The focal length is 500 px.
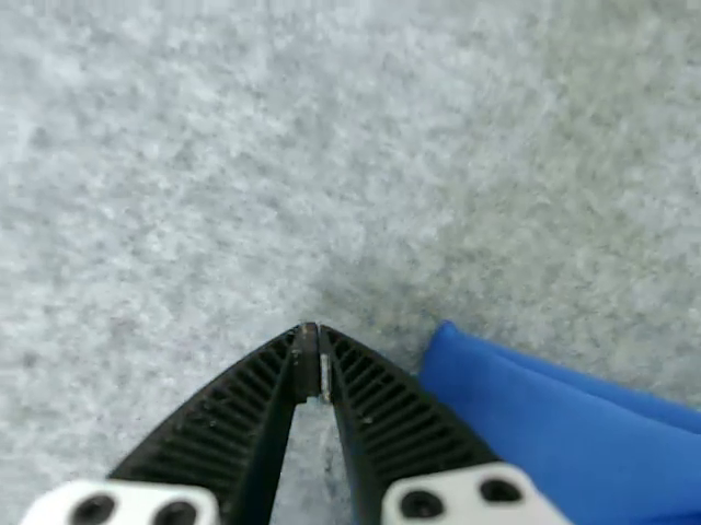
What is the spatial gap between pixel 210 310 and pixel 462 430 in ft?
0.266

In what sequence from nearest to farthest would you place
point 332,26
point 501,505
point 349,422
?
1. point 501,505
2. point 349,422
3. point 332,26

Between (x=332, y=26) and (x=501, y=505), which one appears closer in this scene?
(x=501, y=505)

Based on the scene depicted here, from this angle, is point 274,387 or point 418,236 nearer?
point 274,387

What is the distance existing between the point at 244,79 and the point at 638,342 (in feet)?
0.468

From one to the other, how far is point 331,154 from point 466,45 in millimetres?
46

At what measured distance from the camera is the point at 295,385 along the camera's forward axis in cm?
11.8

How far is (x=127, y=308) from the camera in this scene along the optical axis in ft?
0.460

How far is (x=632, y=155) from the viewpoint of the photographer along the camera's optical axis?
144mm

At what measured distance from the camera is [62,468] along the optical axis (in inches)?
5.87

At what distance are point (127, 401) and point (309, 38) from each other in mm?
114

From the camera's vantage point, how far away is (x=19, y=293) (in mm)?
137

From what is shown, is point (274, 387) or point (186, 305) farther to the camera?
point (186, 305)

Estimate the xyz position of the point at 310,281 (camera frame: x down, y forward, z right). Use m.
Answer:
(0.007, 0.143, -0.008)

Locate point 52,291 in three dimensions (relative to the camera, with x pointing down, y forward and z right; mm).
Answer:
(10, 137, -78)

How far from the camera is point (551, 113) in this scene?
139 mm

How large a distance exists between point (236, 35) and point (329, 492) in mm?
138

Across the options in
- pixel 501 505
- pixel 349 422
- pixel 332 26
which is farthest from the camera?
pixel 332 26

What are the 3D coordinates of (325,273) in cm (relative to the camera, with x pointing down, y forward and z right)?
(0.5, 14.3, -0.4)

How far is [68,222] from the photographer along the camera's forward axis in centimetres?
13.3

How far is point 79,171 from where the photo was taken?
13.0 centimetres

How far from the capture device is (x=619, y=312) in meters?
0.155

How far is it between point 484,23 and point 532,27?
0.044 feet
